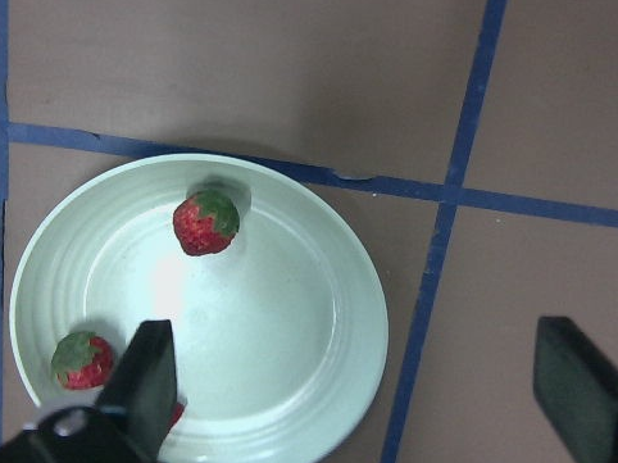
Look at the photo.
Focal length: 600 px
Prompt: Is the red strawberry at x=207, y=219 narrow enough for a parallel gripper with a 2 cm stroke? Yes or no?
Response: no

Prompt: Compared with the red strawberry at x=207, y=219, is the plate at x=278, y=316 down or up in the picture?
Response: down

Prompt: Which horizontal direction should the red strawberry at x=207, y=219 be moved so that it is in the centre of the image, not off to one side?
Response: right

